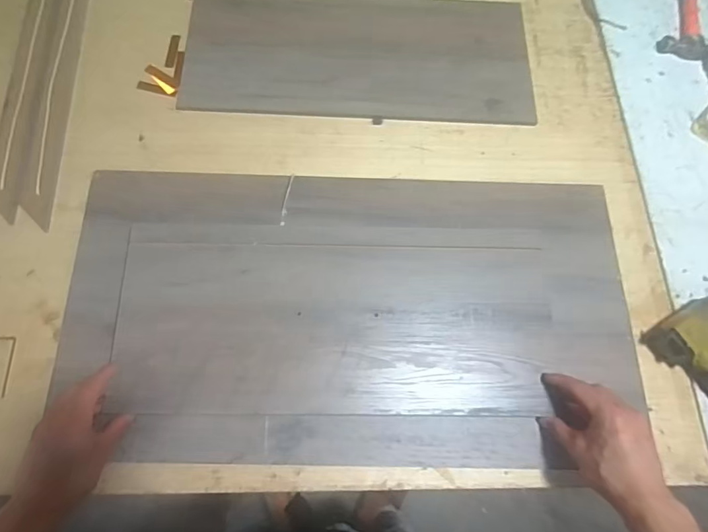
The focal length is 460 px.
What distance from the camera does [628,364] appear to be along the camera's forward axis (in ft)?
2.00

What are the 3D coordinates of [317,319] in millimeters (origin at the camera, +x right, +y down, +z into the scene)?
(-46, 64, 562)

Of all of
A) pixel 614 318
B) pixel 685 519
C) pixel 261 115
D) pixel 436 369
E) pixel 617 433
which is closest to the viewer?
pixel 685 519

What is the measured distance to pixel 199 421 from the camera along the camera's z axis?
0.53 m

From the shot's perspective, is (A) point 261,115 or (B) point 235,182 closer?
(B) point 235,182

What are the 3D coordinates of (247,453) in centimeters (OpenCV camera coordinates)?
(-12.3, 21.4, 53.2)

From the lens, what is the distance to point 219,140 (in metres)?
0.65

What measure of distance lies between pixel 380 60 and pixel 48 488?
0.70 m

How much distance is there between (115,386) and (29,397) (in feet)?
0.35

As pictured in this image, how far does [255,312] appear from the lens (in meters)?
0.56

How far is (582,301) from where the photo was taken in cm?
62.1

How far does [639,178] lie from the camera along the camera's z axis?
0.70m

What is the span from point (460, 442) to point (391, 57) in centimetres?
57.4

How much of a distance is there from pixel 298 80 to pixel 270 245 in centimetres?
29.2

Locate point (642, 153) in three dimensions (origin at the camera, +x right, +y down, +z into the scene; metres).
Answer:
(0.433, -0.170, 0.718)

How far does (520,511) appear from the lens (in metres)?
1.32

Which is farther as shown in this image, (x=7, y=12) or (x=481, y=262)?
(x=7, y=12)

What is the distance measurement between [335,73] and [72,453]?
2.009 ft

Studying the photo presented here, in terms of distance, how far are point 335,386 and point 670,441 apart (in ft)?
1.35

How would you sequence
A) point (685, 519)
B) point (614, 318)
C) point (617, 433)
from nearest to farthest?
1. point (685, 519)
2. point (617, 433)
3. point (614, 318)

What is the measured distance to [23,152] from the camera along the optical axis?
24.16 inches

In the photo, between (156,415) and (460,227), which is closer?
(156,415)

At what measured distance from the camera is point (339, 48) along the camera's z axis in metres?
0.72
